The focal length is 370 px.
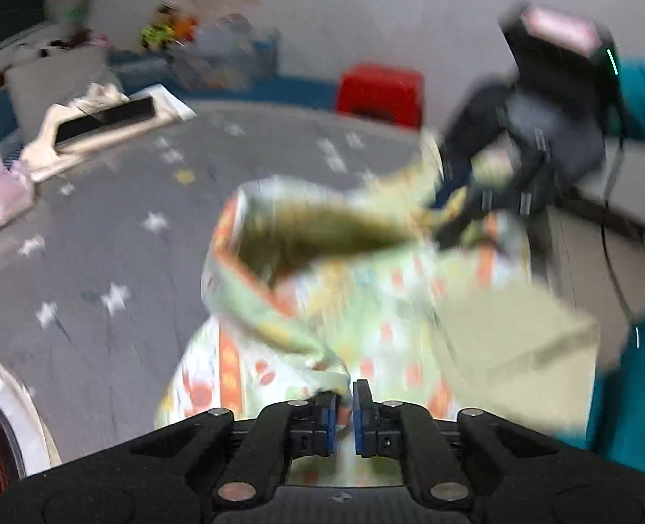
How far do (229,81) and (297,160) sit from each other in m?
1.257

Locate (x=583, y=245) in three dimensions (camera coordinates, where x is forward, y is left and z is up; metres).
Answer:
(1.324, -1.159, 0.103)

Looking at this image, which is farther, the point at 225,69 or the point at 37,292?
the point at 225,69

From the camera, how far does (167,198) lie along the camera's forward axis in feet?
1.062

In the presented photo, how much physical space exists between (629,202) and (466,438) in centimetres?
192.9

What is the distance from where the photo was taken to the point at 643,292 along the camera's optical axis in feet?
3.739

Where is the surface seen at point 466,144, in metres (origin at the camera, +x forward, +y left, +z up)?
(0.250, -0.107, 0.091)

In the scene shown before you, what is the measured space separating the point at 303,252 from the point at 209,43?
1.457 metres

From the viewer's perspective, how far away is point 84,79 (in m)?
1.363

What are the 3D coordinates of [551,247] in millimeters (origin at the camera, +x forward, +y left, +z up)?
(281, -205, 17)

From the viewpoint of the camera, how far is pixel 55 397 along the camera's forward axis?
178 millimetres

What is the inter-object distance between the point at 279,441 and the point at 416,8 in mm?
1545

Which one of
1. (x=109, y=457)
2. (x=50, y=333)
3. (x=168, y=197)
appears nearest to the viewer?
(x=109, y=457)

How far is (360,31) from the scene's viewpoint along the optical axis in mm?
1293

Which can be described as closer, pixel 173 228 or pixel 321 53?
pixel 173 228

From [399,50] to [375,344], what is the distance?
1463 mm

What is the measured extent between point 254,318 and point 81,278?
19.4 centimetres

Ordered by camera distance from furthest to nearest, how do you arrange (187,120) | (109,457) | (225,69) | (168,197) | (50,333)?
1. (225,69)
2. (187,120)
3. (168,197)
4. (50,333)
5. (109,457)

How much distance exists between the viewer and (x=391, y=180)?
0.333 metres

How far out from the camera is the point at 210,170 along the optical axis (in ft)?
1.169

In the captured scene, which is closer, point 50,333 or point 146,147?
point 50,333

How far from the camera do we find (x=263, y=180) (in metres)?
0.340

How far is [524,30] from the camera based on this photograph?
18.7cm
